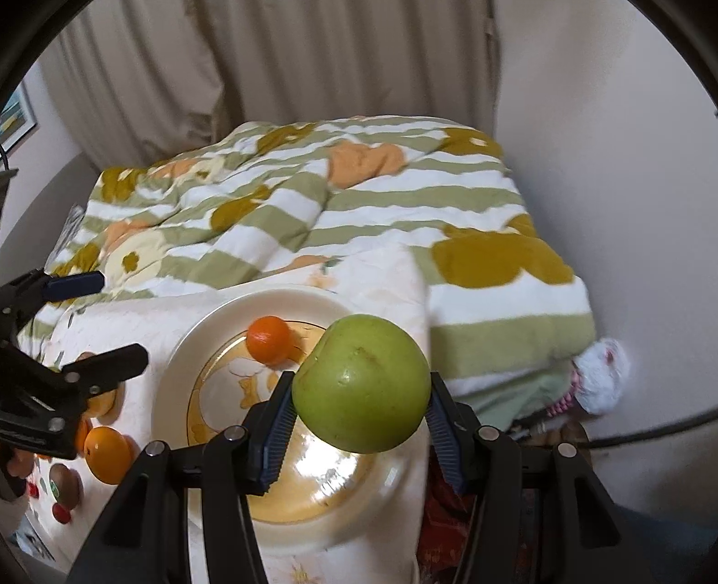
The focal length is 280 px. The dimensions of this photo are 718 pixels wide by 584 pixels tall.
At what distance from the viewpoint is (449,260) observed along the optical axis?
15.83 inches

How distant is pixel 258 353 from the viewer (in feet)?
0.636

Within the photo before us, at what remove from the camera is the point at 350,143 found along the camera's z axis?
2.405 feet

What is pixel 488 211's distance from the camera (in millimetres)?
547

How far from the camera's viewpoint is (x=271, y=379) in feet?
0.671

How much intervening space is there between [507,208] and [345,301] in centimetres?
50.2

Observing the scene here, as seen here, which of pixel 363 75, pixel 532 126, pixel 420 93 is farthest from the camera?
pixel 420 93

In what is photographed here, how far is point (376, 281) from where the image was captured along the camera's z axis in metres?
0.246

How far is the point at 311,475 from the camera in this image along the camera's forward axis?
0.158m

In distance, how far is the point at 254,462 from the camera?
0.206ft

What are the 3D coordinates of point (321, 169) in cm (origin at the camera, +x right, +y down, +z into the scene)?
(-9.2, -30.5, 64.7)

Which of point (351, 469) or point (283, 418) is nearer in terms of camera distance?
point (283, 418)

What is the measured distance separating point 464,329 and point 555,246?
0.558 meters

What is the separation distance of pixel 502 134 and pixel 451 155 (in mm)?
404

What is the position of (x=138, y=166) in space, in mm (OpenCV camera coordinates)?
(-1197, -711, 1058)

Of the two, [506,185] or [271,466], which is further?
[506,185]

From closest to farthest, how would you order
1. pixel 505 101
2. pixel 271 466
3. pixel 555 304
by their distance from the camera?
pixel 271 466 → pixel 555 304 → pixel 505 101

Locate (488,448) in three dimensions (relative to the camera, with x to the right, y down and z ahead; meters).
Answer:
(0.036, 0.042, 0.063)

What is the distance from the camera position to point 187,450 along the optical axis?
0.064 meters

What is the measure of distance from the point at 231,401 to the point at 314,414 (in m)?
0.148

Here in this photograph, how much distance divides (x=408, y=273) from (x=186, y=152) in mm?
1366

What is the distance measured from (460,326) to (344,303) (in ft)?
0.686

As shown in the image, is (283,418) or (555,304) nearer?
(283,418)
